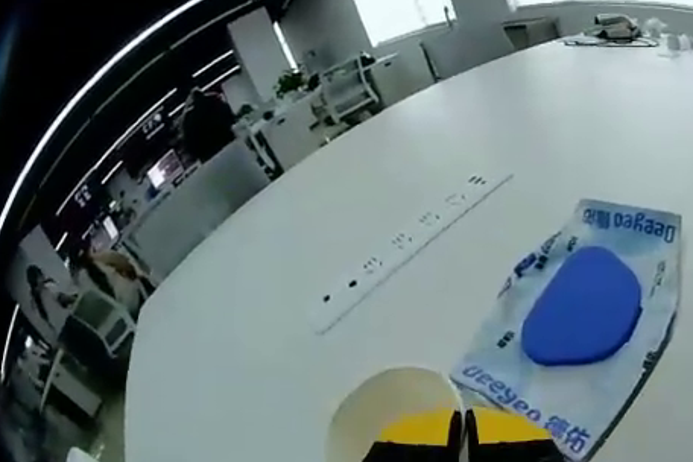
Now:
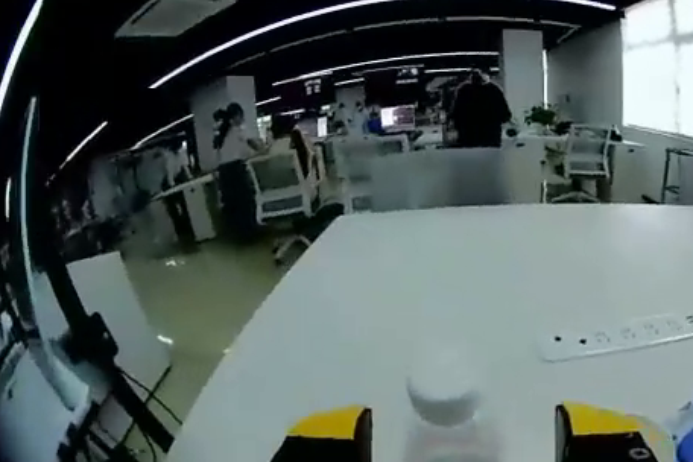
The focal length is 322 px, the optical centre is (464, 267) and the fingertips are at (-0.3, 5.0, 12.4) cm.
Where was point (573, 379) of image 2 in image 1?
[356, 334]
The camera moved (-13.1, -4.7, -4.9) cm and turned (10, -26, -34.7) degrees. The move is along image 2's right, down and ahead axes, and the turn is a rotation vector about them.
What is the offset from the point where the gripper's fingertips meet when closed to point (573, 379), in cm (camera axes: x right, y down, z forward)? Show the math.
Same point in image 1: (356, 334)
Lens distortion: too large to triangulate
Estimated depth: about 33.6 cm
Right of the camera: about 12.5 cm
Down from the camera: about 12.7 cm
Offset = (right, down, depth) - fingertips = (12.5, 12.7, 33.6) - (-0.3, 5.0, 12.4) = (12.8, 7.7, 21.2) cm
If I closed now, would that point be between the fingertips? no
